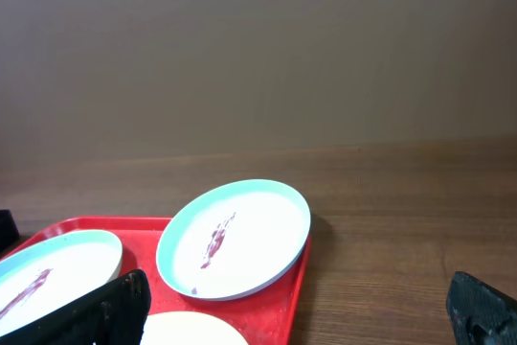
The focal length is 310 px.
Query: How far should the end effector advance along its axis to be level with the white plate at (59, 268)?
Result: 0.230 m in the pointing direction.
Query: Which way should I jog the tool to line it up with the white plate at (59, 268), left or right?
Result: Hmm, left.
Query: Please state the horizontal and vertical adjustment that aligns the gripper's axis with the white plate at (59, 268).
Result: It's 0.305 m to the left and 0.203 m down in the gripper's frame.
